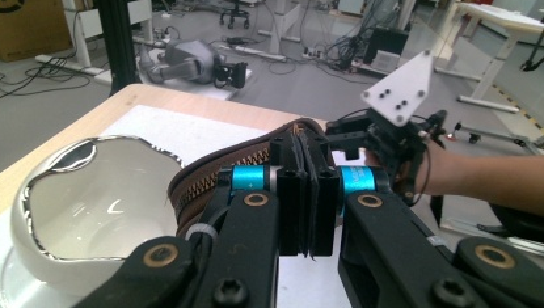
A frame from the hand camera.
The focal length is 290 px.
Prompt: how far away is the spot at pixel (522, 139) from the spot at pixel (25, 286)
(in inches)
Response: I'd say 100 in.

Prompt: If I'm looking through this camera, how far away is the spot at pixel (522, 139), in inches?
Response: Around 75 in.

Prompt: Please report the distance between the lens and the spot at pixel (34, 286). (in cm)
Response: Its depth is about 24 cm.

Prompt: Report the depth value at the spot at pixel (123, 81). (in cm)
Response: The spot at pixel (123, 81) sits about 122 cm away.

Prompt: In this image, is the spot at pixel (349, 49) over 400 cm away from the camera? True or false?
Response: false

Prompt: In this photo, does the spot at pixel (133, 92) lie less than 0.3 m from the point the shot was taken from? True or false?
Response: false

